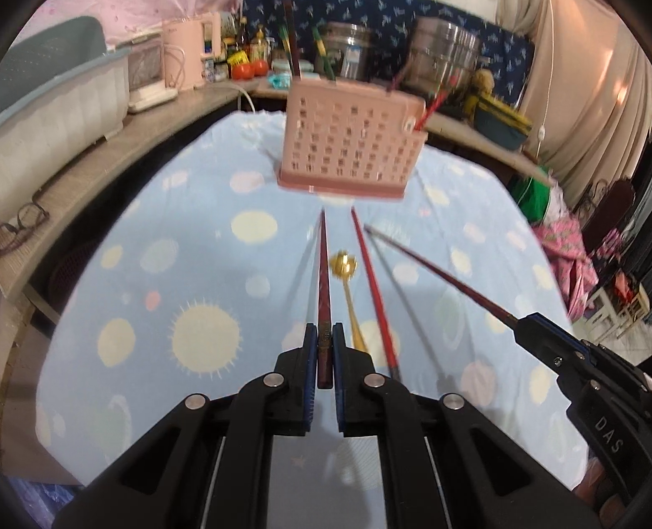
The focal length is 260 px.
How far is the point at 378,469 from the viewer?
145 mm

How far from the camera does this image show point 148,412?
14.0 centimetres

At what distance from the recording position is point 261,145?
0.398 metres

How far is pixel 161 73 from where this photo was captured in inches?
17.11

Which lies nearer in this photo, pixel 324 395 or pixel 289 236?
pixel 324 395

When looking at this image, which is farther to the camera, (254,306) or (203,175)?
(203,175)

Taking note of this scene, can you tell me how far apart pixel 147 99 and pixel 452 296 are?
2.476 ft

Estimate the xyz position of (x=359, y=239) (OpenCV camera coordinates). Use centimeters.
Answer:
(3.8, -2.8, 28.9)

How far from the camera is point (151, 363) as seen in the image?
16.6 cm

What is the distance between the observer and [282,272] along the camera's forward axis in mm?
247

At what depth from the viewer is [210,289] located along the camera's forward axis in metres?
0.221

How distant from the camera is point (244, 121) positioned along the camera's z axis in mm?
469

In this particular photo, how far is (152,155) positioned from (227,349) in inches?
14.79

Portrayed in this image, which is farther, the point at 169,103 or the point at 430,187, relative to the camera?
the point at 169,103

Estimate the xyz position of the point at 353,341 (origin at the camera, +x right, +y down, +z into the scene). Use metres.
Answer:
(0.024, 0.066, 0.214)

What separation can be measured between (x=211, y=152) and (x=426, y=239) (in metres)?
0.358

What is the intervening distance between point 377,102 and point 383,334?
0.249 m

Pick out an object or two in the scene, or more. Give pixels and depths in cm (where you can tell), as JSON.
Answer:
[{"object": "pale dish tub", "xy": [53, 114]}, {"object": "brighter red chopstick", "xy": [376, 296], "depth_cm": 24.5}, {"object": "little gold spoon", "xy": [349, 293], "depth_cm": 24.4}, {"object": "pink perforated utensil basket", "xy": [344, 147], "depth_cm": 29.1}, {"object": "spotted blue cloth", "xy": [156, 252], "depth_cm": 23.5}]
